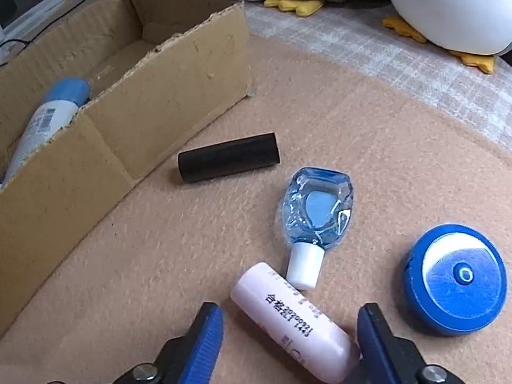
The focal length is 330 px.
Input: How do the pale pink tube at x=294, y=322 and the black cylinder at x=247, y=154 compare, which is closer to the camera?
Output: The pale pink tube
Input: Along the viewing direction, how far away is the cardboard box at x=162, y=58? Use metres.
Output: 0.124 meters
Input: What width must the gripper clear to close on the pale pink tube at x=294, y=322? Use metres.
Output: 0.019 meters
